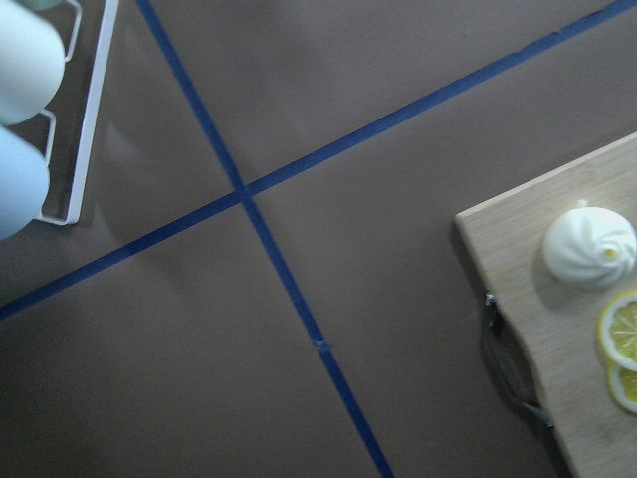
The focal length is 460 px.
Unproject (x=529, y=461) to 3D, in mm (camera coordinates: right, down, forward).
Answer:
(167, 174, 366)

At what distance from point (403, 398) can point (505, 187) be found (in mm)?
182

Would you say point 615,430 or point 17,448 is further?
point 17,448

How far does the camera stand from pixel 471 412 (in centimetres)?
36.6

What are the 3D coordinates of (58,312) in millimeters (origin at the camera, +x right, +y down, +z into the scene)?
(-213, 58, 378)

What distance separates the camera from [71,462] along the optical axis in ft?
1.27

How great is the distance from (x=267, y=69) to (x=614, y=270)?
283 mm

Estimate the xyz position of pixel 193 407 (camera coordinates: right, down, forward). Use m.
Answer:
(-0.102, 0.136, 0.378)

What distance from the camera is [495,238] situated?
339mm

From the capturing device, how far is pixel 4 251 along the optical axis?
0.38 m

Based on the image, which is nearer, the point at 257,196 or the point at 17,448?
the point at 257,196

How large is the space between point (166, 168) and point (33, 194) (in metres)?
0.10

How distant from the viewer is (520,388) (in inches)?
14.19

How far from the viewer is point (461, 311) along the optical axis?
1.181 feet

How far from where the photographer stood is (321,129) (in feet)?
1.17

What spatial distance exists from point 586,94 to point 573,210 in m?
0.09

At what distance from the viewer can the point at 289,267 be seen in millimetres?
365

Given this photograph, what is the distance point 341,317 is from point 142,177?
19.2 cm

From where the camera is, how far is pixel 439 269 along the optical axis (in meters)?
0.36

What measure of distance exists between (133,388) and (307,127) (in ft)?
0.83
